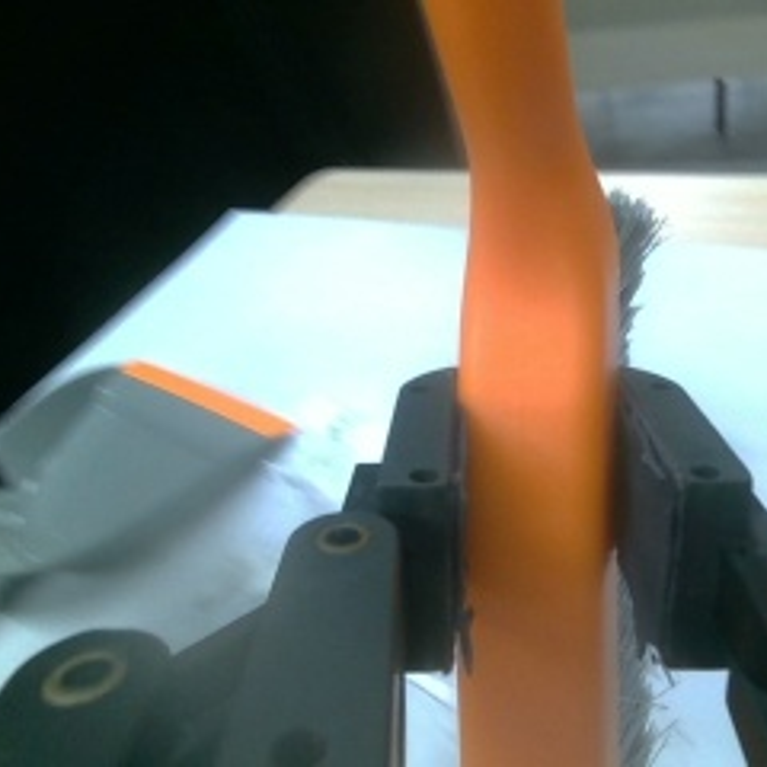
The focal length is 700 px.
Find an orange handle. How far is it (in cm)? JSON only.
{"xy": [538, 464], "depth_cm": 8.6}
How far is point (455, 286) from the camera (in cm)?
42.6
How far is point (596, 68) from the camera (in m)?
1.46
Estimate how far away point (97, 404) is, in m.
0.45
